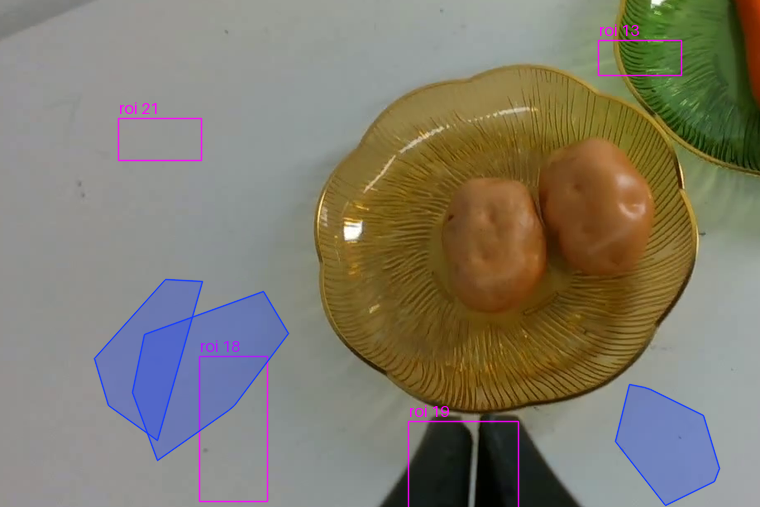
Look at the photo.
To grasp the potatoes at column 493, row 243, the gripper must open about 0.064 metres.
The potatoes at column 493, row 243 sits 0.452 metres from the camera.
